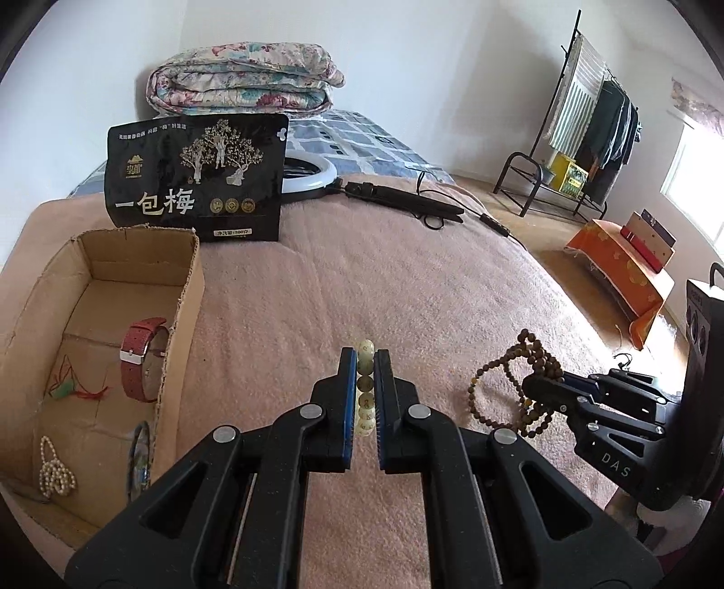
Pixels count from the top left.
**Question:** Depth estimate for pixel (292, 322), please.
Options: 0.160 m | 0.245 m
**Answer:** 0.245 m

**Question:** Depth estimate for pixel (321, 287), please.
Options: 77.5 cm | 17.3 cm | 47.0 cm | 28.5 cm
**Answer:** 28.5 cm

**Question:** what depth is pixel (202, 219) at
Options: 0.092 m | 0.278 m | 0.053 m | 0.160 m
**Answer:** 0.278 m

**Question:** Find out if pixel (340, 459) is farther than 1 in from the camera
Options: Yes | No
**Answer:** Yes

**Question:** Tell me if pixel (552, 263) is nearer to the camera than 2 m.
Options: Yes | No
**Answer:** Yes

